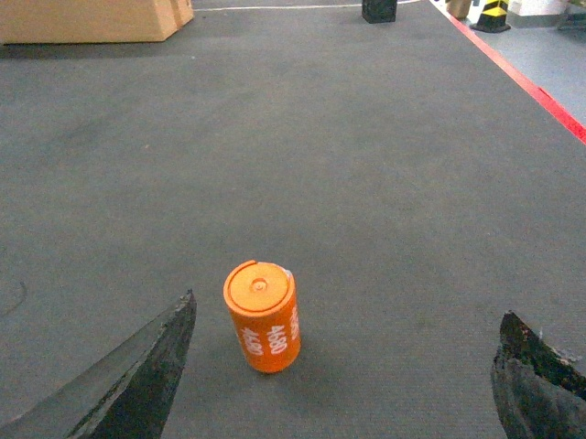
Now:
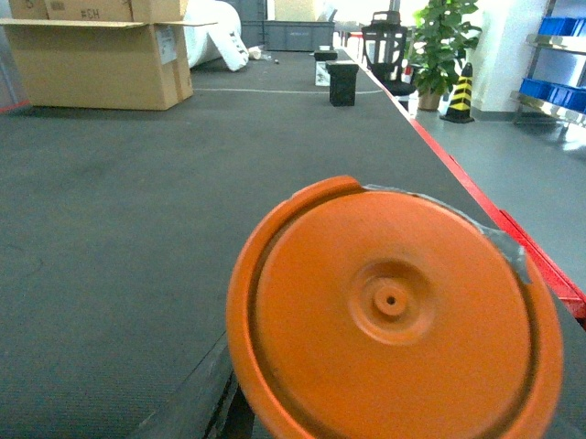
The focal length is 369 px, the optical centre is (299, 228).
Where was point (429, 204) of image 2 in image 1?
moved
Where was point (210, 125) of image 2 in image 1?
[221, 59]
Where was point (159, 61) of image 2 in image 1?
out of view
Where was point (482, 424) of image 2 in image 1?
out of view
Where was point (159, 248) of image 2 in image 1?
[182, 258]
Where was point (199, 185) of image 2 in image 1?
[221, 150]
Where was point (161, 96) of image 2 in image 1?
[155, 22]
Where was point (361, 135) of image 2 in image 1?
[414, 63]
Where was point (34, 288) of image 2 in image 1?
[14, 339]
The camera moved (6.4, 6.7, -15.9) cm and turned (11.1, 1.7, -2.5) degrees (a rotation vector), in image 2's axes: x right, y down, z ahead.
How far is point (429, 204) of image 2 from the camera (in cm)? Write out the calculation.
Match in image 1: it moved, so can't triangulate
Depth ≈ 7.2 cm
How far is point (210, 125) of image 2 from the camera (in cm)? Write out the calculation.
Match in image 1: (221, 59)
Lens distortion: small
Corrected for the turn = (221, 59) rotated by (-11.1, -1.7, 2.5) degrees = (221, 135)
Parallax in x = 221 − 210 = 11 px
Pixels from centre = 221 − 299 = -78 px
Depth = (focal length × move right − pixels from centre × move ahead) / parallax = (369 × 6.4 − (-78) × (-15.9)) / 11 = (2361.6 − 1240.2) / 11 = 1121.4 / 11 = 101.9 cm
